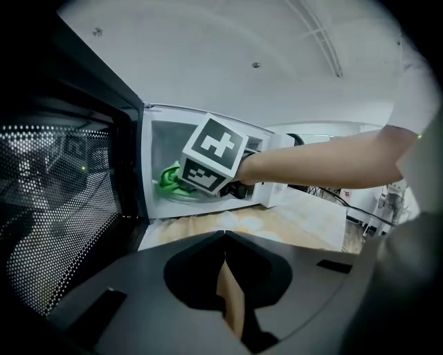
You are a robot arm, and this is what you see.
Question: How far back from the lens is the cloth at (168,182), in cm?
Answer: It's about 23.1cm away.

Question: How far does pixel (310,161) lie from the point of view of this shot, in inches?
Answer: About 4.3in from the camera.

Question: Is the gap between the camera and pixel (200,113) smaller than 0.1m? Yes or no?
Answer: No.

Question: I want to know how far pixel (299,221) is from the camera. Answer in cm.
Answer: 27.4cm from the camera.

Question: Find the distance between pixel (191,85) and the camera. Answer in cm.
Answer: I'd estimate 278.9cm.

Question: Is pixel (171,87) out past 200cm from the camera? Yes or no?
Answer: Yes.

